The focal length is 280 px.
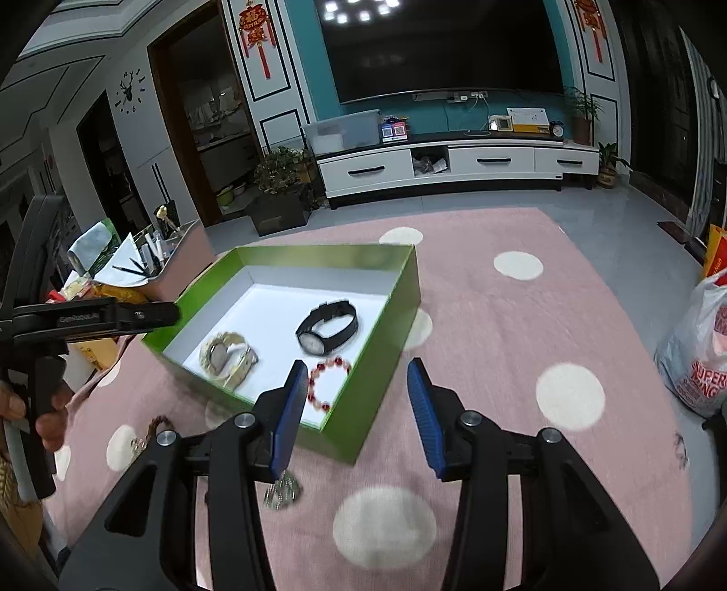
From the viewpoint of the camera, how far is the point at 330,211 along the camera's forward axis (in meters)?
1.88

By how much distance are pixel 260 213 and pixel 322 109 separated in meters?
0.89

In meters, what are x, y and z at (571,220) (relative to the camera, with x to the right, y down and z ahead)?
(1.198, -0.420, 1.205)

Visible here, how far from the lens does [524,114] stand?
1433mm

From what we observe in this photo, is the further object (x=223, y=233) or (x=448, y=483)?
(x=223, y=233)

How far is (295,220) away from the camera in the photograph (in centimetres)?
176.1

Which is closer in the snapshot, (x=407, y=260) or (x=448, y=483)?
(x=448, y=483)

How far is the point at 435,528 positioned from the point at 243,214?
2.69 m

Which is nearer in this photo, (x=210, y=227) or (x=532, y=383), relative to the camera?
(x=532, y=383)

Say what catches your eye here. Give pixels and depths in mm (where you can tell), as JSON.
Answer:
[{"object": "black watch", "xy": [327, 328]}, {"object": "green box", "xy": [386, 336], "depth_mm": 221}]

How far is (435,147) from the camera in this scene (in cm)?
161.6

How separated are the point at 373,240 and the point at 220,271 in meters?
0.25

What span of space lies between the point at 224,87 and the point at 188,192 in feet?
6.91

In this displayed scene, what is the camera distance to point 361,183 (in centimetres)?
171.8

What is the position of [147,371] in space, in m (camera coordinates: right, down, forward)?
(-0.318, 0.115, 0.319)

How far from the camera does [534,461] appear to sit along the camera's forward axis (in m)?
0.06

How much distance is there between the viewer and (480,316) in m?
0.28

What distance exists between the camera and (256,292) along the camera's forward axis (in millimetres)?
411
